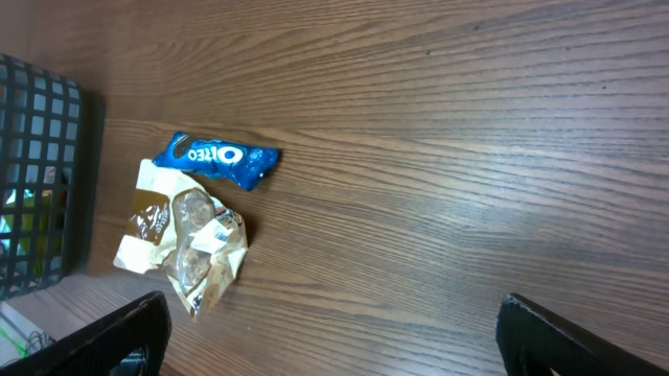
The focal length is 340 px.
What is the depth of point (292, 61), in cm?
40.4
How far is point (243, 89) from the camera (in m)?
0.439
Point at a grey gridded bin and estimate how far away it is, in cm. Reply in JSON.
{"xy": [52, 115], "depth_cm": 51.9}
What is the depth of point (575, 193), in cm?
26.4
